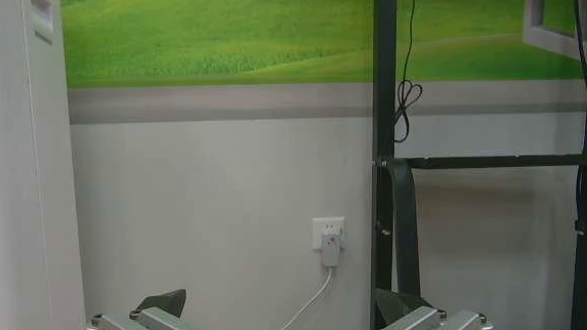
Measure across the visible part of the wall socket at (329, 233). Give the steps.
Real size ≈ 8.1 cm
Edge pixels: (312, 233), (344, 233)
Size in the image = 344 - 312 = 32 px
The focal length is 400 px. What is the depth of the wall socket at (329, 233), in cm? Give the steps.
Depth = focal length × real size / size in the image = 400 × 8.1 / 32 = 101.2 cm
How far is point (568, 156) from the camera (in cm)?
76.2
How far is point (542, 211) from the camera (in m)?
1.09
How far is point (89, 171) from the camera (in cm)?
98.2
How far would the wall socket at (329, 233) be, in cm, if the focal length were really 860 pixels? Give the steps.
Depth = focal length × real size / size in the image = 860 × 8.1 / 32 = 217.7 cm
